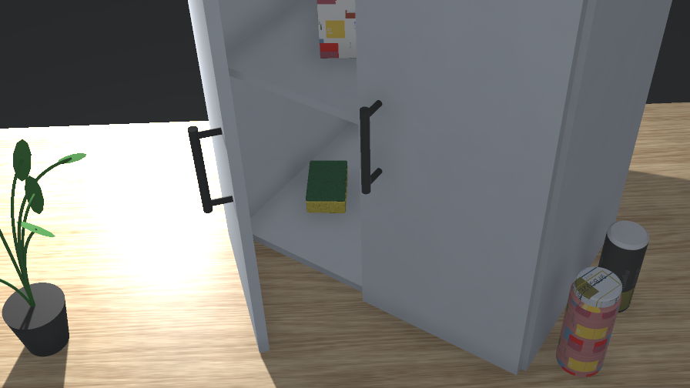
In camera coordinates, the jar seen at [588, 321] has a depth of 1006 mm.
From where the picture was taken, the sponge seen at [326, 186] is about 1307 mm away.
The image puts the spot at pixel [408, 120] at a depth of 927 mm.
